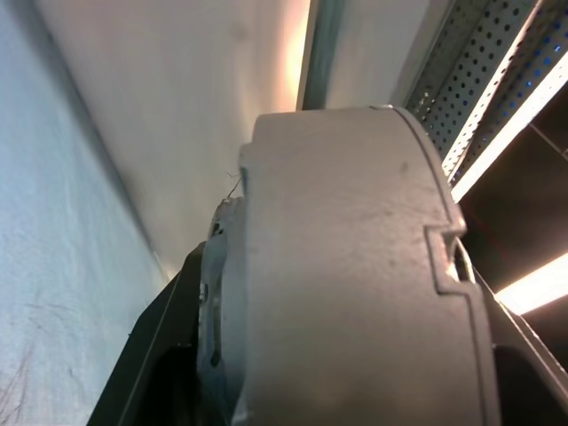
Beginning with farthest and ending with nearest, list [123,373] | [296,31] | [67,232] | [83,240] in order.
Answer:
[296,31], [83,240], [67,232], [123,373]

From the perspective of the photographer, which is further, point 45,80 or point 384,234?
point 45,80

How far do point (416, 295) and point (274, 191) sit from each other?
0.102ft

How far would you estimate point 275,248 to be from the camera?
6.2 centimetres

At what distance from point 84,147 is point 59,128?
104 mm

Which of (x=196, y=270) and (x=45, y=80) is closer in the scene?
(x=196, y=270)

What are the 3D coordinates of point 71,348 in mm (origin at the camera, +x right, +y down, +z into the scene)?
(-166, 104, 270)

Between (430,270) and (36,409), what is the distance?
9.69 inches

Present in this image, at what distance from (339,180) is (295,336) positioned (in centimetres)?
2.9

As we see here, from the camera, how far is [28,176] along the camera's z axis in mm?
296

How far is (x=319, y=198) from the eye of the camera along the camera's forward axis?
0.06m

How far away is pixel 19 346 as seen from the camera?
206 millimetres

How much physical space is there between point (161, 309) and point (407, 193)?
5.3cm

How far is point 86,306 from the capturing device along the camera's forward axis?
0.33 m

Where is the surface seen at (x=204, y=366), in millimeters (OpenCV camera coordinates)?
(-15, 28, 65)

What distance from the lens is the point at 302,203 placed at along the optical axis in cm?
6.4

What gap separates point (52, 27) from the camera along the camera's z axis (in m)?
0.49

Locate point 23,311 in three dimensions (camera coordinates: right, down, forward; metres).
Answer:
(-0.167, 0.062, 0.223)

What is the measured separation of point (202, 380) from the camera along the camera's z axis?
6.5 centimetres

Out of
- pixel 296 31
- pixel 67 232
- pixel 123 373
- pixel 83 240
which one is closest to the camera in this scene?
pixel 123 373

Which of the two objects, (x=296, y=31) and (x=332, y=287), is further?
(x=296, y=31)

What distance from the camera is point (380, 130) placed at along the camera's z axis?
2.75 inches
